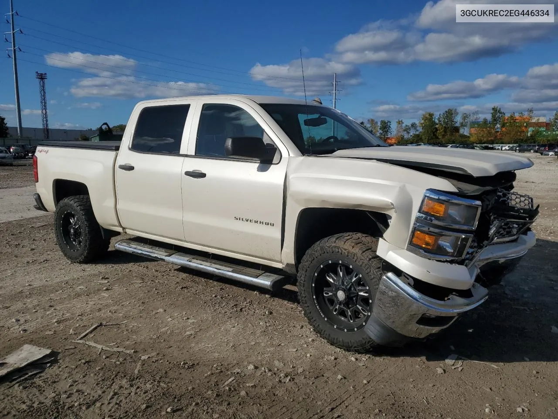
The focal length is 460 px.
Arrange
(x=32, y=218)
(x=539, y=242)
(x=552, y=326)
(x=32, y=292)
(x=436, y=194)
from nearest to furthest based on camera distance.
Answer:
(x=436, y=194), (x=552, y=326), (x=32, y=292), (x=539, y=242), (x=32, y=218)

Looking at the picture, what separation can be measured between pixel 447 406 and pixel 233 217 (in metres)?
2.30

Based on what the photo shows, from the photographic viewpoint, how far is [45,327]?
13.1 ft

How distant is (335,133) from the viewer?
461 cm

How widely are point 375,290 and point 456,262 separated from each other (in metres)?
0.58

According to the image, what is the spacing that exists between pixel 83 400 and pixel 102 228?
318cm

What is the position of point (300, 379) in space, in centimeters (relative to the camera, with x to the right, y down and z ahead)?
(15, 117, 317)

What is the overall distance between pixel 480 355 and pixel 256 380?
175cm

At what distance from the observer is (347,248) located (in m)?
3.39

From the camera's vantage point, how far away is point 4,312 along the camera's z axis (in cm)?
434

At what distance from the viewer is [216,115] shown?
4.59 m

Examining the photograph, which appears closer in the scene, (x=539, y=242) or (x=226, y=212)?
(x=226, y=212)

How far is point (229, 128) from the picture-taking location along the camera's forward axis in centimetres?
451

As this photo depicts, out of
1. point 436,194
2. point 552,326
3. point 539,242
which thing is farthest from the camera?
point 539,242

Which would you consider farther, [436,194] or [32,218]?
[32,218]

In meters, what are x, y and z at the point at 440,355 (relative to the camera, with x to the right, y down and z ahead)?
(1.25, 1.13, 3.54)

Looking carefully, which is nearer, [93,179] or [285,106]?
[285,106]

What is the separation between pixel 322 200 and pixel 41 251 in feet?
16.0

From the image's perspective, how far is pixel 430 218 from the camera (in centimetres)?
299

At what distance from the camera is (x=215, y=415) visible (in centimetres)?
275

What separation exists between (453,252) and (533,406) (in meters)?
1.05

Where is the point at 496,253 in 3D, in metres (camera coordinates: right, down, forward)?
(1.62, 0.33, 3.42)

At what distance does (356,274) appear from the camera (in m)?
3.42
